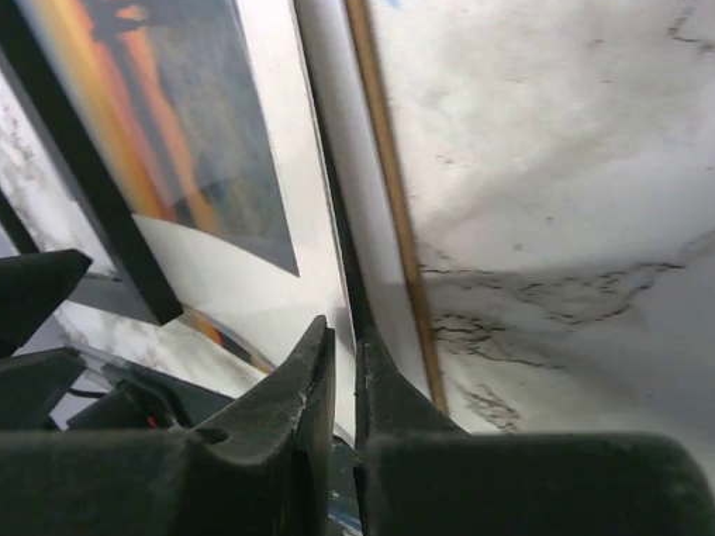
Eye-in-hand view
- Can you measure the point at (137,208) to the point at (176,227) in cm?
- About 4.1cm.
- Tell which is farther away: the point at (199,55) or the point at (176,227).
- That's the point at (176,227).
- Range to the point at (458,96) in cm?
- Close to 11.2cm.
